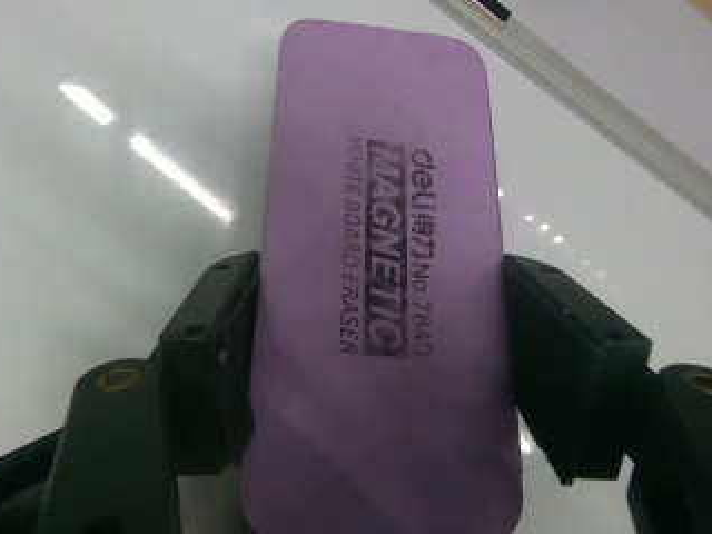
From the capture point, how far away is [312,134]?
0.294 feet

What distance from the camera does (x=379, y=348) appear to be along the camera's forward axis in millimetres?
81

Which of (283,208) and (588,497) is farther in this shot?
(588,497)

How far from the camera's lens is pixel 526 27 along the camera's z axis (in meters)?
0.192

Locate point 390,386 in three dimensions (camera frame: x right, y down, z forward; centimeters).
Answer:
(0.6, 2.0, 8.0)

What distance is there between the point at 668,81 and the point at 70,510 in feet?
0.830

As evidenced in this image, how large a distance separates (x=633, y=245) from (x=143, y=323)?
0.490 ft

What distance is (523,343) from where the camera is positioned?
8.3 centimetres

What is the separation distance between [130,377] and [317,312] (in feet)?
0.101

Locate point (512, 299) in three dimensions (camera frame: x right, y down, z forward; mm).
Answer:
(27, 6, 86)

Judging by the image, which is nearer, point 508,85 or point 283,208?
point 283,208

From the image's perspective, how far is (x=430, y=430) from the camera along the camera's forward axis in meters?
0.079

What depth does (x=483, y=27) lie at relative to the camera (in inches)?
6.62

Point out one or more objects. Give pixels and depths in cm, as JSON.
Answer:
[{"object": "purple rectangular magnetic whiteboard eraser", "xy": [383, 277], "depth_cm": 8.4}]

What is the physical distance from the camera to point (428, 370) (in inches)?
3.20

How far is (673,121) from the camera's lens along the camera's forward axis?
203mm

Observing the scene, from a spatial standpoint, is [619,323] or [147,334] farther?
[147,334]

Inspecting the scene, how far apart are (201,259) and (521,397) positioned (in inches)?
3.00
